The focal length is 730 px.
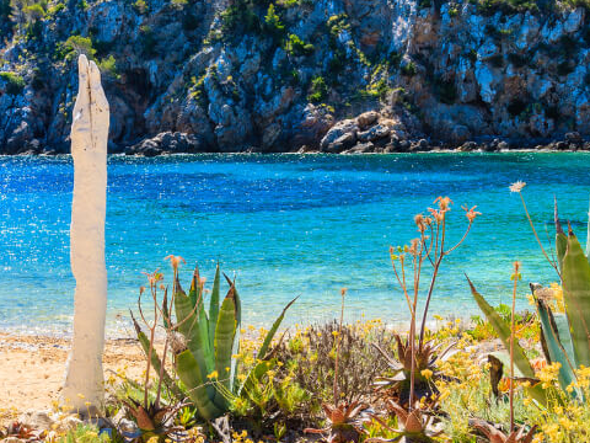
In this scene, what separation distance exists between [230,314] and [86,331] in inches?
41.5

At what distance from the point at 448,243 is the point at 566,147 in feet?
164

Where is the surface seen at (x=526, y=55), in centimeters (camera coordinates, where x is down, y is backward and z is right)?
(-1651, -7461, 2299)

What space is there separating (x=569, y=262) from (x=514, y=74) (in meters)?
74.7

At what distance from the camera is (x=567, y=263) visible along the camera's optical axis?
177 inches

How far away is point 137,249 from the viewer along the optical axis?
25064mm

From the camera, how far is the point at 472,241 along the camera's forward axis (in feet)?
77.4

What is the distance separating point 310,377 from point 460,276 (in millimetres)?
12513

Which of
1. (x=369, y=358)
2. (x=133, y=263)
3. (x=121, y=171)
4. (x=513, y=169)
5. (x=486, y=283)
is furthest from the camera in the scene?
(x=121, y=171)

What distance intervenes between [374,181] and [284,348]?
137 feet

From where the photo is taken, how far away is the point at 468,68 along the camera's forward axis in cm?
7725

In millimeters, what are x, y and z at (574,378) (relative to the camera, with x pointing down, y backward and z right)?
(905, -4324, 1604)

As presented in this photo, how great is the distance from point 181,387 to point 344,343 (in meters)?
1.60

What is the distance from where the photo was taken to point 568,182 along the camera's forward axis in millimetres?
42063

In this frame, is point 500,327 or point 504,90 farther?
point 504,90

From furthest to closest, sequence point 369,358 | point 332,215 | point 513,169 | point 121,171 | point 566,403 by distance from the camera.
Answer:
point 121,171
point 513,169
point 332,215
point 369,358
point 566,403

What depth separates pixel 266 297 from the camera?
1660 cm

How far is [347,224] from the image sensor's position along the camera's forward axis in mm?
29420

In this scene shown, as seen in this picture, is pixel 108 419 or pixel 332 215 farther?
pixel 332 215

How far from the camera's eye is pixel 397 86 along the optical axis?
80.7 meters

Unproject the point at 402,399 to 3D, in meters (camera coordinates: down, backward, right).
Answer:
(1.26, -5.25, 0.75)

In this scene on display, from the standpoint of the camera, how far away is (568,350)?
4.81 m

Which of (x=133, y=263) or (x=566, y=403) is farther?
(x=133, y=263)
